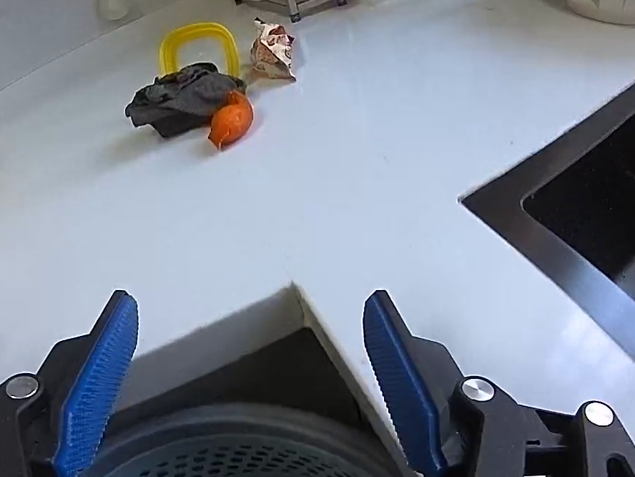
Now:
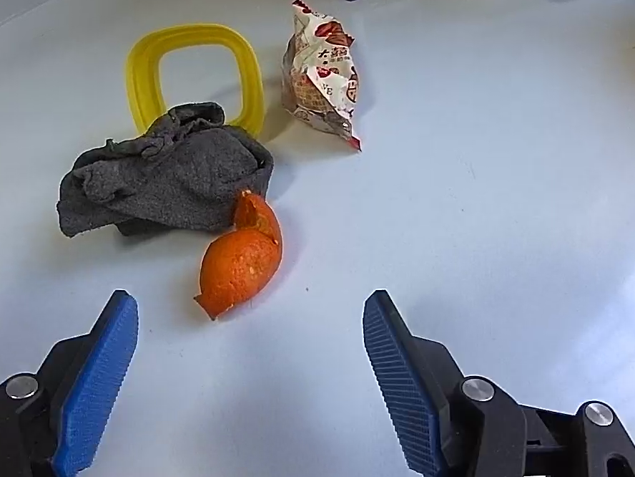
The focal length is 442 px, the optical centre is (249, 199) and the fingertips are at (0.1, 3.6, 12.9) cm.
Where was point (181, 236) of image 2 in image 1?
[196, 131]
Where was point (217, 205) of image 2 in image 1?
[217, 102]
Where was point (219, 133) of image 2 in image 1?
[216, 75]
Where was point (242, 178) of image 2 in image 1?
[230, 89]
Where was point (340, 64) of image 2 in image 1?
[282, 42]
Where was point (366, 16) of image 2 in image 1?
[306, 31]
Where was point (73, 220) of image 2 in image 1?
[138, 114]
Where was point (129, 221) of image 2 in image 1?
[168, 116]
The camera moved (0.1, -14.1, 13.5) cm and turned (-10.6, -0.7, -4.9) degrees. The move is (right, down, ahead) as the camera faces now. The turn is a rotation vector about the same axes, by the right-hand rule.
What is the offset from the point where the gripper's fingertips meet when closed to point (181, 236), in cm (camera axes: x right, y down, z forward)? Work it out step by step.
In image 1: (196, 131)
Lens distortion: small
With the camera's turn undone = (196, 131) rotated by (10.6, 0.7, 4.9) degrees = (209, 40)
Parallax in y = 40 - 236 = -196 px
Pixels from centre = 40 - 199 = -159 px
Depth = (focal length × move down - pixels from centre × move ahead) / parallax = (442 × (-14.1) - (-159) × 13.5) / (-196) = (-6232.2 - (-2146.5)) / (-196) = -4085.7 / (-196) = 20.8 cm
Right of the camera = (x - centre x) × depth / focal length = (181 - 249) × 20.8 / 442 = -3.2 cm
Down from the camera = (y - centre y) × depth / focal length = (236 - 199) × 20.8 / 442 = 1.7 cm
From the fingertips = (right, down, depth) - fingertips = (-3.2, 1.7, 20.8) - (0.1, 3.6, 12.9) = (-3.3, -1.9, 7.9) cm
Is that point where the fingertips would close? no
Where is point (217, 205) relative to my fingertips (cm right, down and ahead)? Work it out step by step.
In image 1: (217, 102)
Lens distortion: small
With the camera's turn undone = (217, 102) rotated by (10.6, 0.7, 4.9) degrees = (233, 9)
Parallax in y = 9 - 205 = -196 px
Pixels from centre = 9 - 199 = -190 px
Depth = (focal length × move down - pixels from centre × move ahead) / parallax = (442 × (-14.1) - (-190) × 13.5) / (-196) = (-6232.2 - (-2565)) / (-196) = -3667.2 / (-196) = 18.7 cm
Right of the camera = (x - centre x) × depth / focal length = (217 - 249) × 18.7 / 442 = -1.4 cm
Down from the camera = (y - centre y) × depth / focal length = (205 - 199) × 18.7 / 442 = 0.3 cm
From the fingertips = (right, down, depth) - fingertips = (-1.4, 0.3, 18.7) - (0.1, 3.6, 12.9) = (-1.5, -3.3, 5.8) cm
Is that point where the fingertips would close? no
